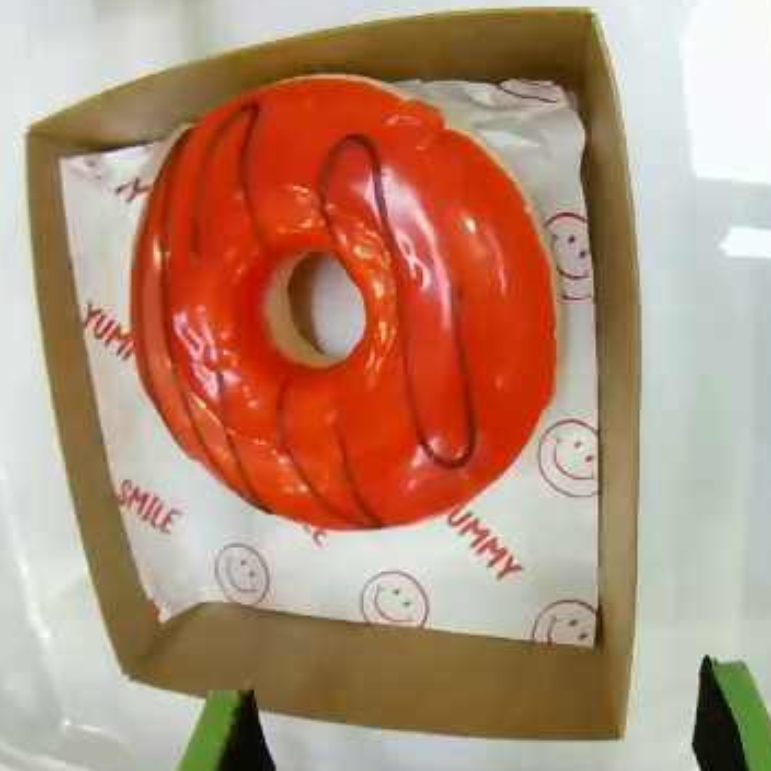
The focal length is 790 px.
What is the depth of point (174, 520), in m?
0.205
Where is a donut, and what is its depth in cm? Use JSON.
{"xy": [344, 169], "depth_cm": 13.2}
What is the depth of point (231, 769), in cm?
11.5
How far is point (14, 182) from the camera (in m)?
0.204
